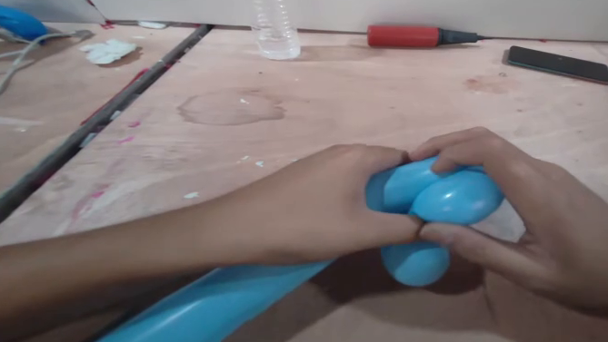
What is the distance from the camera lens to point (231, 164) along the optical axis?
0.323 metres

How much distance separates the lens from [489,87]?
356 millimetres

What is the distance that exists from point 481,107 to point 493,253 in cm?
27.4

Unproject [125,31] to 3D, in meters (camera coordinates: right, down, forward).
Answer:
(-0.303, -0.316, 0.524)

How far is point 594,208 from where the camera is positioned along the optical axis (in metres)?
0.133

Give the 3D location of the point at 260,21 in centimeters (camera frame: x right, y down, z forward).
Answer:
(-6.9, -27.8, 38.8)

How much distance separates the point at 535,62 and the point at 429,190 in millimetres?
447

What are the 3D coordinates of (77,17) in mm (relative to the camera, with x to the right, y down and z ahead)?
(-390, -354, 544)

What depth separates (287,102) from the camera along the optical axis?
0.374 m

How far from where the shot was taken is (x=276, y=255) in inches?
6.52

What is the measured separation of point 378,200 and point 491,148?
0.082 meters

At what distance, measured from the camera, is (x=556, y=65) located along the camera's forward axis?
37.5cm

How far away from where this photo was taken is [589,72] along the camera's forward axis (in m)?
0.357

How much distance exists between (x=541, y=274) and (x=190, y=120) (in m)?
0.361

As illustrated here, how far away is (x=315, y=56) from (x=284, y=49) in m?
0.049

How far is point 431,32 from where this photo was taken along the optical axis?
0.399 m

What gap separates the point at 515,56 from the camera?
0.397 m

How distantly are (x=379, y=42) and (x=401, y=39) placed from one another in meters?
0.038
